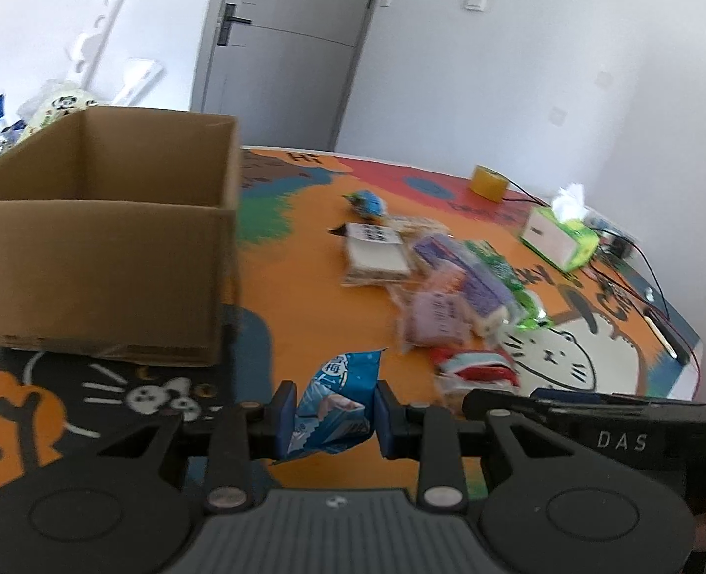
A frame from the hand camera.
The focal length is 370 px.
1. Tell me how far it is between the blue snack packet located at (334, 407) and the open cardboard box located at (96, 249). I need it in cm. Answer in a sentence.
The Euclidean distance from the blue snack packet located at (334, 407) to the open cardboard box located at (96, 249) measures 11.9 centimeters.
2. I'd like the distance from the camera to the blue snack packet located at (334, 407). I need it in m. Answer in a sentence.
The range from the camera to the blue snack packet located at (334, 407) is 0.133 meters.
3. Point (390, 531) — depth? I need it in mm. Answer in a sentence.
The camera sees point (390, 531) at a depth of 50 millimeters.
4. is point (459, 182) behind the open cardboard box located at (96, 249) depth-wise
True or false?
true
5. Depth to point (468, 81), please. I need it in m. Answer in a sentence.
From the viewpoint of this photo, point (468, 81) is 1.193 meters away.
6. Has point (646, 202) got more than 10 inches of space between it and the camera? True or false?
true
